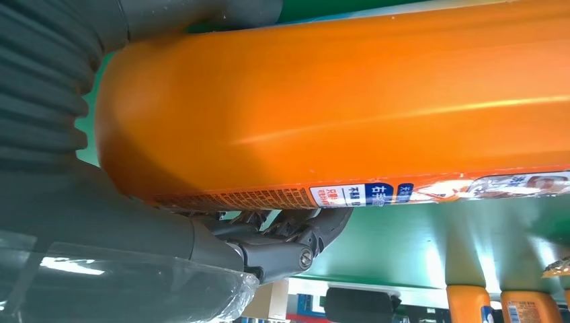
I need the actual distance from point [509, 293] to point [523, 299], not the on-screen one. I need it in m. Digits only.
0.021
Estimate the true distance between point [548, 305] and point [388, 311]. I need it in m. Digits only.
0.477
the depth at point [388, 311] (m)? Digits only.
0.940
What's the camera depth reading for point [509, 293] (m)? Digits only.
0.567
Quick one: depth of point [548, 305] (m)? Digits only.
0.540
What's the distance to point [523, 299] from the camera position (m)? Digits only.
0.552
